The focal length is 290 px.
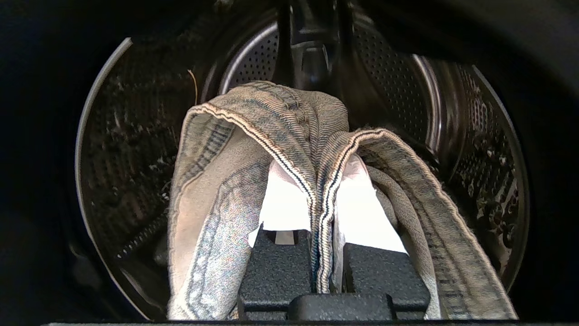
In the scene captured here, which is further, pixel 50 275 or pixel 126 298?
pixel 126 298

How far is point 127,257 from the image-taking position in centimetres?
33.3

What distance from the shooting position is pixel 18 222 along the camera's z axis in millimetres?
216

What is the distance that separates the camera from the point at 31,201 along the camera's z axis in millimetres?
225

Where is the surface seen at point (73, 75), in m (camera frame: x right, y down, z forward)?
(-0.157, -0.062, 0.211)

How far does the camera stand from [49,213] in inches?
9.54

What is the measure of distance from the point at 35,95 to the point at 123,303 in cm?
22.6

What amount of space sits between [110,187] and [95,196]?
0.024m

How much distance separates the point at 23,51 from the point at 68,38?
0.028 meters

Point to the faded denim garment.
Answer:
(253, 150)

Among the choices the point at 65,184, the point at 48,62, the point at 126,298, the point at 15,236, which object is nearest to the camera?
the point at 48,62

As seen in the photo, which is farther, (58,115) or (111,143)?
(111,143)

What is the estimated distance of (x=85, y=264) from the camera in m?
0.278

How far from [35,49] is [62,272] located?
19.2 centimetres

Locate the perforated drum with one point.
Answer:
(475, 136)

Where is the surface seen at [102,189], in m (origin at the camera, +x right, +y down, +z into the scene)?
(-0.198, 0.030, 0.307)

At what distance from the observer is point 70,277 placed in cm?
26.2

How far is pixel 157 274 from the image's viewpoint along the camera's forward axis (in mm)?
370

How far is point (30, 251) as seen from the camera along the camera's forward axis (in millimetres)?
227
